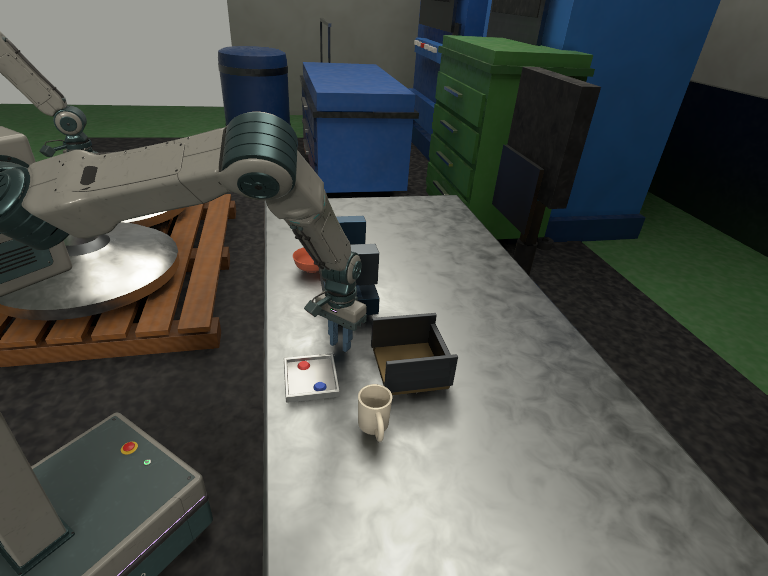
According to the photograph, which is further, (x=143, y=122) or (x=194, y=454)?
(x=143, y=122)

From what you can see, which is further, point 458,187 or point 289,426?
point 458,187

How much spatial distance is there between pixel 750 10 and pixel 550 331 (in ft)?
15.357

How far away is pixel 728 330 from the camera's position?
2638 millimetres

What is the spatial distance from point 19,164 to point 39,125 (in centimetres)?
575.0

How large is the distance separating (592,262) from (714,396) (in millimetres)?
1257

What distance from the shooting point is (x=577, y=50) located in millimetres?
2790

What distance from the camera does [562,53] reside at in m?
2.599

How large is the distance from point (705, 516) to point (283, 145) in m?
0.905

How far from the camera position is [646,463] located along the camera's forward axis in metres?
0.868

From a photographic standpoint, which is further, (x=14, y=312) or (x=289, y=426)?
(x=14, y=312)

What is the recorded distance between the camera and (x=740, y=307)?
2.851 m

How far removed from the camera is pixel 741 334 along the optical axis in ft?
8.570

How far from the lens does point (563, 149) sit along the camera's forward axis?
182.4 cm

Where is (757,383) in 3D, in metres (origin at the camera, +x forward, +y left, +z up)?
(2.273, -1.827, -0.467)

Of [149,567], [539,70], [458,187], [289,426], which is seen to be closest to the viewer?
[289,426]

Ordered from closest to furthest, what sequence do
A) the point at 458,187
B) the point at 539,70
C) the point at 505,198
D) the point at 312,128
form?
the point at 539,70 → the point at 505,198 → the point at 458,187 → the point at 312,128

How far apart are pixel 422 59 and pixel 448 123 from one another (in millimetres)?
2520

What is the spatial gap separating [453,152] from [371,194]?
1040 mm

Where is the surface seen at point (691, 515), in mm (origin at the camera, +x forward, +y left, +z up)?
(784, -519, -384)

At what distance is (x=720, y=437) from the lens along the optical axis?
1.961 m

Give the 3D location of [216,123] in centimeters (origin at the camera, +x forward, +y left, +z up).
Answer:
(574.8, 207.2, 203.5)

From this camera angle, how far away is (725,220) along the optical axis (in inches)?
148.52
